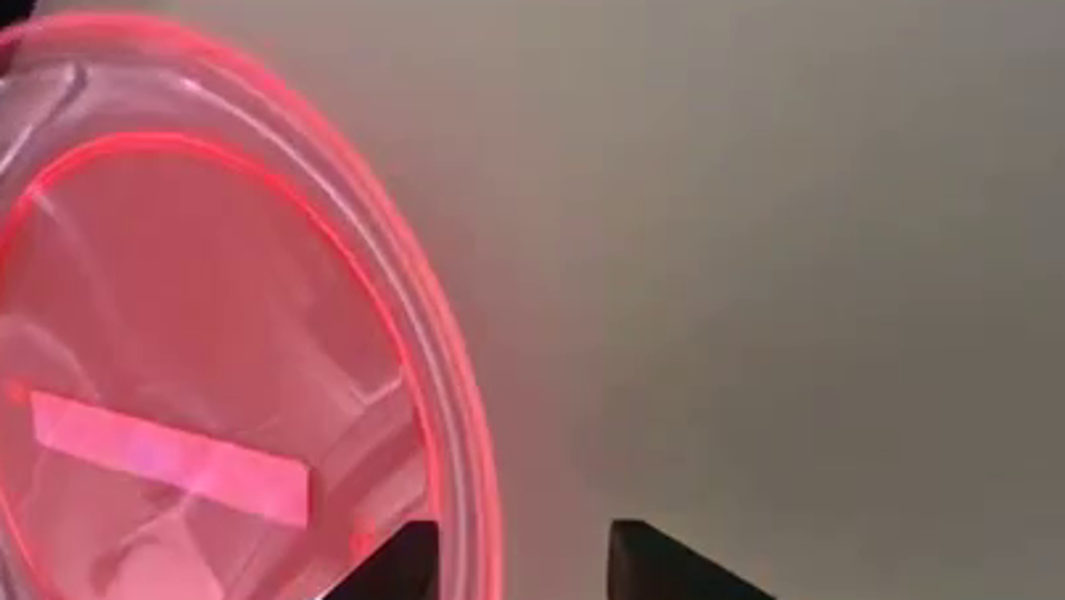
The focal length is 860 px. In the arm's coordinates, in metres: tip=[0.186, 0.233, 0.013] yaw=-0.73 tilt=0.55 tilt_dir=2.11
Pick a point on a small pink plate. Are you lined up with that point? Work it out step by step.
Small pink plate: at (159, 397)
Where the gripper would land: (570, 518)
Error right in the image ~ -0.083 m
Error up in the image ~ 0.010 m
Image right, in the arm's axes = (cos(yaw), sin(yaw)) = (cos(-0.73), sin(-0.73)) = (0.745, -0.667)
Image up, in the arm's axes = (-sin(yaw), cos(yaw)) = (0.667, 0.745)
Move = error right * image right + error up * image up = -0.083 * (0.745, -0.667) + 0.010 * (0.667, 0.745) = (-0.055, 0.063) m
Target = tip + move = (0.186, 0.233) + (-0.055, 0.063) = (0.131, 0.296) m
Length of the move = sqrt((-0.055)**2 + 0.063**2) = 0.084 m
Lined up (within 0.02 m)? 0.084 >= 0.02, so no
